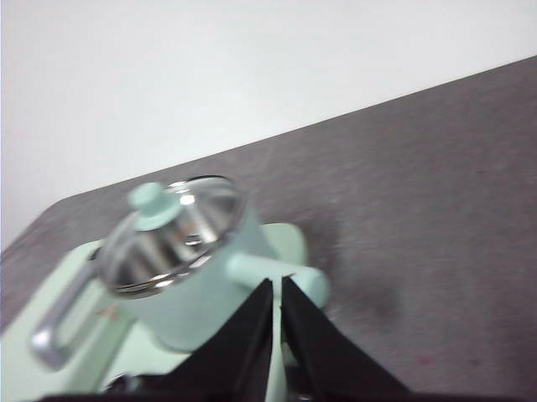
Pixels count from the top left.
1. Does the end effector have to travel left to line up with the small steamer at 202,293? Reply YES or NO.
YES
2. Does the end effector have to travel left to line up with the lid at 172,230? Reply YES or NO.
YES
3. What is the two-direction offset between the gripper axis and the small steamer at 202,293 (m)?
0.060 m left, then 0.113 m down
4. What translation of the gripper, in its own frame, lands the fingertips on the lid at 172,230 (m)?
0.097 m left, then 0.083 m down, then 0.216 m forward
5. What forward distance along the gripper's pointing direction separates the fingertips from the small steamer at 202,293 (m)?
0.158 m
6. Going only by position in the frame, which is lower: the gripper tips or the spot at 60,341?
the spot at 60,341
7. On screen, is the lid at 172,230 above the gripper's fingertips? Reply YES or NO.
YES
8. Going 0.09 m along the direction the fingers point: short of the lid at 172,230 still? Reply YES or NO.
YES
